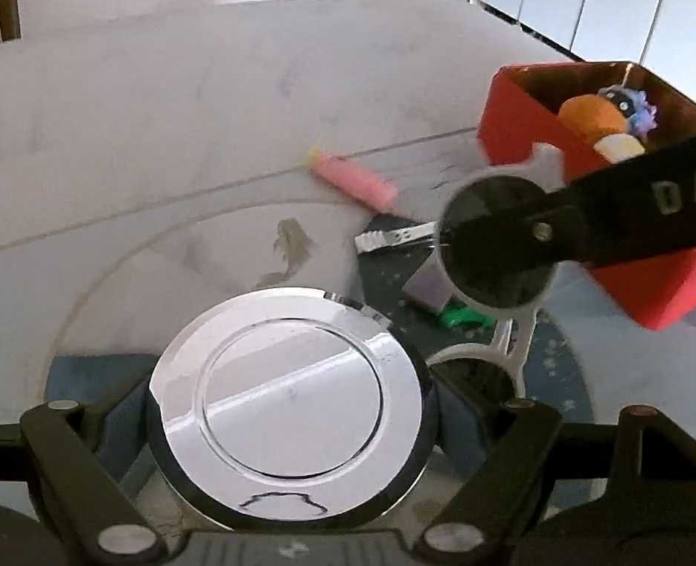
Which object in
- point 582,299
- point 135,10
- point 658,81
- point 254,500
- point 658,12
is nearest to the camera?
point 254,500

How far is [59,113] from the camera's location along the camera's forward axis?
0.342 metres

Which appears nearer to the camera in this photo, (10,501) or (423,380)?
(423,380)

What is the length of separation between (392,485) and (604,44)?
91.87 inches

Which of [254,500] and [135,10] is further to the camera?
[135,10]

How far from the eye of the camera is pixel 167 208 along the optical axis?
29.1 centimetres

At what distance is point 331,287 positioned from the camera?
269mm

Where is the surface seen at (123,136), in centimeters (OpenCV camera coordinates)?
(-14.5, -9.5, 33.2)

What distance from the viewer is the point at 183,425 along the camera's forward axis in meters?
0.127

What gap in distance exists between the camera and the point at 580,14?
6.494 feet

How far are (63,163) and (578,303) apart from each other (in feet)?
1.029

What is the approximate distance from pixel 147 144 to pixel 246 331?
9.15 inches

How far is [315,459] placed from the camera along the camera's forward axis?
0.123 meters

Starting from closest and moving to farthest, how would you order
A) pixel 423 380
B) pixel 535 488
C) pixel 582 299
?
pixel 535 488, pixel 423 380, pixel 582 299

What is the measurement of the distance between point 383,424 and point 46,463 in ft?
0.258

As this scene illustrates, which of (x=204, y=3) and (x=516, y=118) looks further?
(x=204, y=3)

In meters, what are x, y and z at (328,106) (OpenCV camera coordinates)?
(-0.013, -0.127, 0.387)

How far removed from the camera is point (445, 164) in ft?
1.167

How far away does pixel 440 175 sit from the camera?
34.6 centimetres

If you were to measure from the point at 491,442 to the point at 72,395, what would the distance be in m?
0.173

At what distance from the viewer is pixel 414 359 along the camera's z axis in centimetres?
14.4

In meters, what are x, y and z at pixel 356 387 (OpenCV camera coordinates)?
(0.002, 0.026, 0.137)
